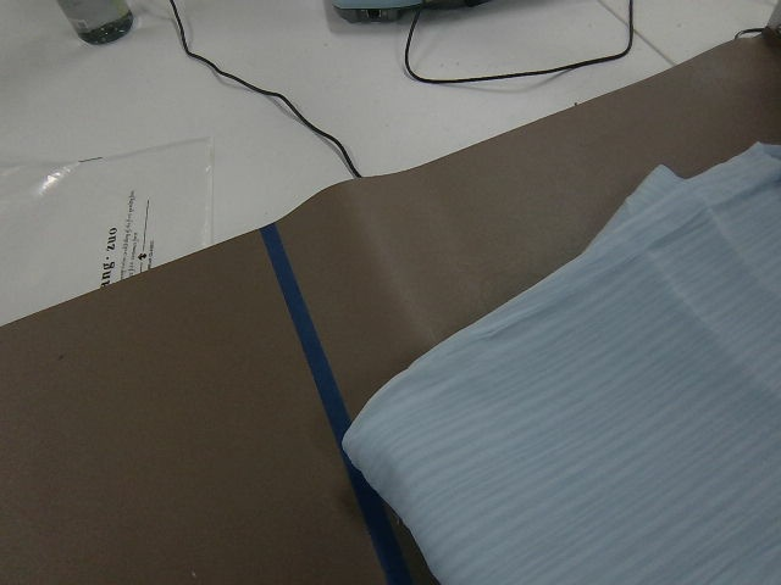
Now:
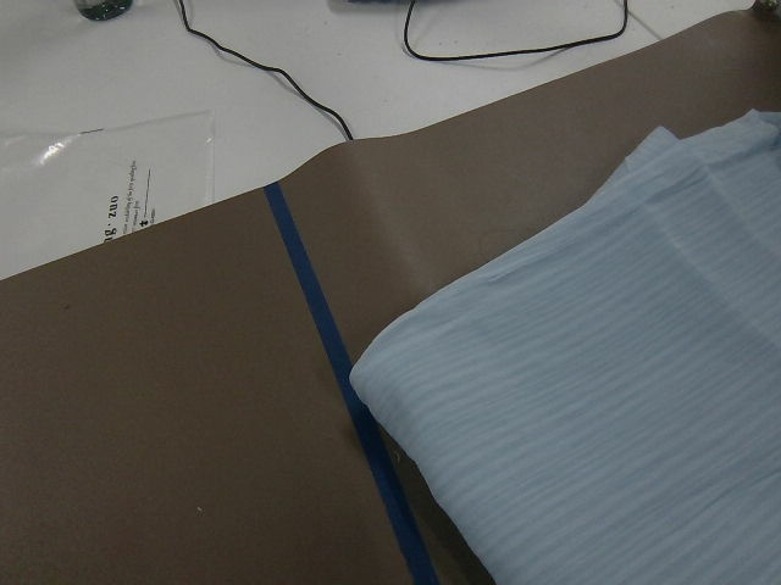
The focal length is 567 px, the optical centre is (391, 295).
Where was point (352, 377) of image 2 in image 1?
[344, 443]
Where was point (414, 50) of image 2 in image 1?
[415, 72]
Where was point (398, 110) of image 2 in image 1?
[398, 135]
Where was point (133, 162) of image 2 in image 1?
[132, 192]
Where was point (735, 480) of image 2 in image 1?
[740, 550]
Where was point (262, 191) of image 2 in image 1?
[260, 233]
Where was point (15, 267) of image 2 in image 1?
[15, 302]
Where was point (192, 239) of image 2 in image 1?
[186, 286]
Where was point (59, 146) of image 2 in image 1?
[57, 176]
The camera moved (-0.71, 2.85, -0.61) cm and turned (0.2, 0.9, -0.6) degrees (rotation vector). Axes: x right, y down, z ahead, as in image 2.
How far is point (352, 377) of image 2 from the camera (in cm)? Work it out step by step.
Same point in image 1: (344, 443)
Lens distortion: small
Without the rotation = (344, 443) rotated by (-0.2, -0.9, 0.6) degrees = (333, 445)
Shift in y = 445 - 377 = 68 px
Pixels from centre = 445 - 295 = 150 px
Depth = (focal length × move down - pixels from centre × move ahead) / shift = (567 × 2.85 - 150 × (-0.61)) / 68 = (1615.95 - (-91.5)) / 68 = 1707.45 / 68 = 25.1 cm
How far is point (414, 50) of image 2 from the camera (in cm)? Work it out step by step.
Same point in image 1: (415, 72)
Lens distortion: small
Without the rotation = (415, 72) rotated by (-0.2, -0.9, 0.6) degrees = (408, 75)
Shift in y = 75 - 50 = 25 px
Pixels from centre = 75 - 295 = -220 px
Depth = (focal length × move down - pixels from centre × move ahead) / shift = (567 × 2.85 - (-220) × (-0.61)) / 25 = (1615.95 - 134.2) / 25 = 1481.75 / 25 = 59.3 cm
